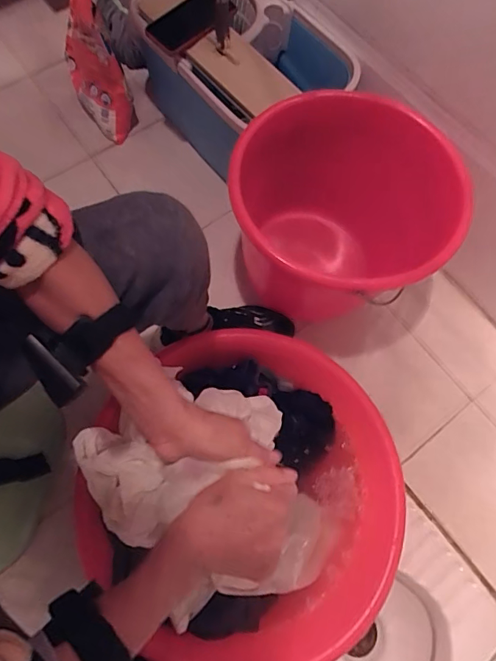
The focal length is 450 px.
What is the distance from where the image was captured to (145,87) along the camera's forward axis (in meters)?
1.08

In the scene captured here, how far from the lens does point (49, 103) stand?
42.06 inches

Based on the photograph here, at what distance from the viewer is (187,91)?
928 mm

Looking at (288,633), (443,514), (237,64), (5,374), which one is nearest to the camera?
(5,374)

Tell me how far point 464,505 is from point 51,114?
4.103 ft

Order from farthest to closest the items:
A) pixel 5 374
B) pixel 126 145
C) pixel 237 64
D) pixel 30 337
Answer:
pixel 126 145 > pixel 237 64 > pixel 5 374 > pixel 30 337

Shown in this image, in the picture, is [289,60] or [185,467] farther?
[289,60]

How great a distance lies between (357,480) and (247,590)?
246 mm

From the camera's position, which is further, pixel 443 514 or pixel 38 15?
pixel 38 15

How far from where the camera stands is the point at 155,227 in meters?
0.41

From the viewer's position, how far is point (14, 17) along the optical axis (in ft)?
3.66

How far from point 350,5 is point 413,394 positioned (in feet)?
2.40

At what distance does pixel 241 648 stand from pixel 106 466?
31.5 centimetres

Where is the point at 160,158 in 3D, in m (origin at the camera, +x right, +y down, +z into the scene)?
(-0.212, -0.416, 1.047)

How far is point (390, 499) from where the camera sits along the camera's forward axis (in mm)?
745

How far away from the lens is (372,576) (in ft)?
2.31

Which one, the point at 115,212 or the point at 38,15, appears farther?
the point at 38,15

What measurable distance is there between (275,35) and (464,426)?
889mm

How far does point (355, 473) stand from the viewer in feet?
2.62

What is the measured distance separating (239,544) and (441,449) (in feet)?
2.08

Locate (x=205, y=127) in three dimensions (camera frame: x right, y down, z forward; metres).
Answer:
(-0.096, -0.452, 0.961)

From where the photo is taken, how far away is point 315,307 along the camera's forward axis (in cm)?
87.6

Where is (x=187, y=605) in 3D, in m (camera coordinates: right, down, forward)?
(-0.085, 0.378, 0.660)
